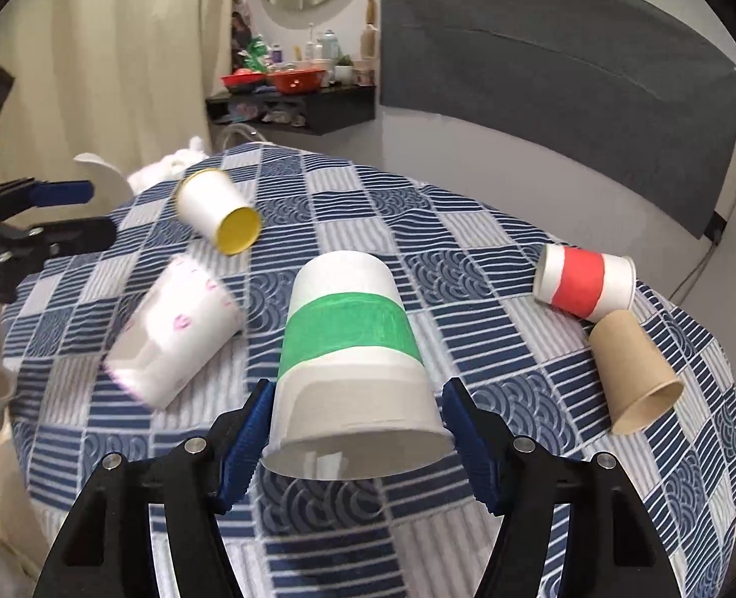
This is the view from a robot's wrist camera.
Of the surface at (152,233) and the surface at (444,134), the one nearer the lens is the surface at (152,233).
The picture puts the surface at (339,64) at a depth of 0.854 m.
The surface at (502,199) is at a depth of 0.890 m.
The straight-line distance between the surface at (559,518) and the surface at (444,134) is 1.008 m.
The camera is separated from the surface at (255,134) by 0.808 m.
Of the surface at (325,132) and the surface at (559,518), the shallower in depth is the surface at (559,518).
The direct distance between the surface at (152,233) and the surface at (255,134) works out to 0.646 m.
